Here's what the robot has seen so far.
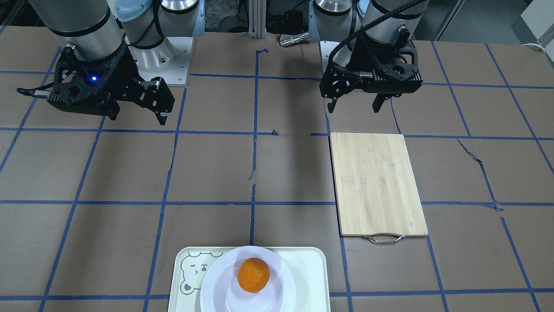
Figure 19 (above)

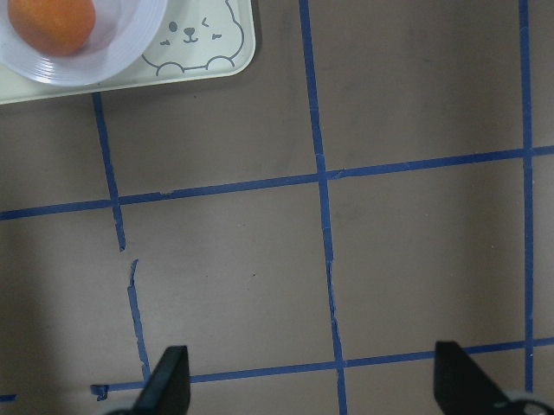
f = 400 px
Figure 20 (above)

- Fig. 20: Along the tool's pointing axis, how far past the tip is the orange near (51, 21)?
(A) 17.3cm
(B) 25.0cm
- (B)
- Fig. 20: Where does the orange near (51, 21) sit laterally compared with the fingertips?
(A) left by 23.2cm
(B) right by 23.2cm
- (A)
